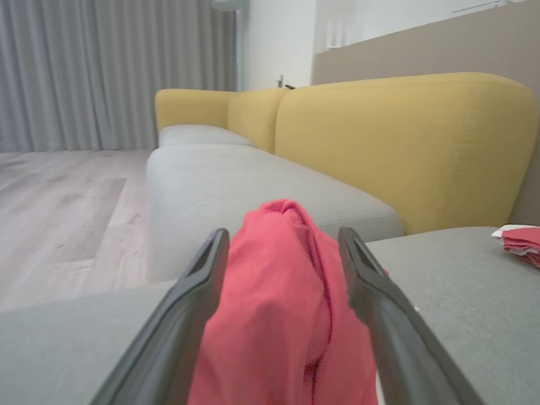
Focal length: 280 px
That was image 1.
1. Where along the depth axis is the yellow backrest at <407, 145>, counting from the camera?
Around 71.5 centimeters
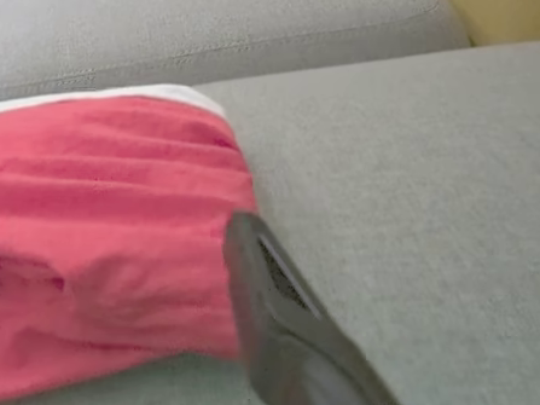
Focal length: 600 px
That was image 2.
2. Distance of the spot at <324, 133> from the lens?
Around 33.3 centimeters
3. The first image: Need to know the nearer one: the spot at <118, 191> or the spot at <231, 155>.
The spot at <231, 155>
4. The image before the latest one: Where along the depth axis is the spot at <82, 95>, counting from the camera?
Around 295.2 centimeters
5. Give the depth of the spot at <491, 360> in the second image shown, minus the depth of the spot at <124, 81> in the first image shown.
-283.6 centimeters
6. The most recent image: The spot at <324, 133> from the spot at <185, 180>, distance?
Around 12.7 centimeters
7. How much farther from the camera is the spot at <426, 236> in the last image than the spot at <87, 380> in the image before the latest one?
7.6 centimeters
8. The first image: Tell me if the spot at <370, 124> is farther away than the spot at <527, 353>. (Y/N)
Y
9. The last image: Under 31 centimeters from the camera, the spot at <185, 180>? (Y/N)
Y
